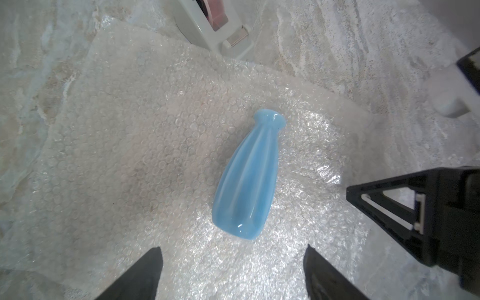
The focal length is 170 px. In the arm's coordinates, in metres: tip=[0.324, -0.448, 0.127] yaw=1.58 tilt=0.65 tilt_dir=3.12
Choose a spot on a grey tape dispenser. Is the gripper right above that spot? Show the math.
Grey tape dispenser: pixel (212, 25)
Where the gripper would land: (234, 225)
Error right in the image ≈ -0.023 m
Error up in the image ≈ 0.202 m
Image right, in the arm's axes = (cos(yaw), sin(yaw)) = (cos(1.58), sin(1.58)) = (-0.009, 1.000)
Image up, in the arm's axes = (-sin(yaw), cos(yaw)) = (-1.000, -0.009)
Move = error right × image right + error up × image up = -0.023 × (-0.009, 1.000) + 0.202 × (-1.000, -0.009) = (-0.202, -0.025) m
Target = tip + move = (0.324, -0.448) + (-0.202, -0.025) = (0.122, -0.473) m
Length of the move = √((-0.202)² + (-0.025)²) = 0.204 m
Lined up (within 0.02 m)? 0.204 ≥ 0.02, so no
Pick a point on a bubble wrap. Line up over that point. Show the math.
Bubble wrap: pixel (130, 155)
Where the gripper would land: (234, 225)
Error right in the image ≈ -0.125 m
Error up in the image ≈ 0.067 m
Image right, in the arm's axes = (cos(yaw), sin(yaw)) = (cos(1.58), sin(1.58)) = (-0.009, 1.000)
Image up, in the arm's axes = (-sin(yaw), cos(yaw)) = (-1.000, -0.009)
Move = error right × image right + error up × image up = -0.125 × (-0.009, 1.000) + 0.067 × (-1.000, -0.009) = (-0.066, -0.126) m
Target = tip + move = (0.324, -0.448) + (-0.066, -0.126) = (0.258, -0.574) m
Length of the move = √((-0.066)² + (-0.126)²) = 0.142 m
Lined up already (within 0.02 m)? 0.142 ≥ 0.02, so no
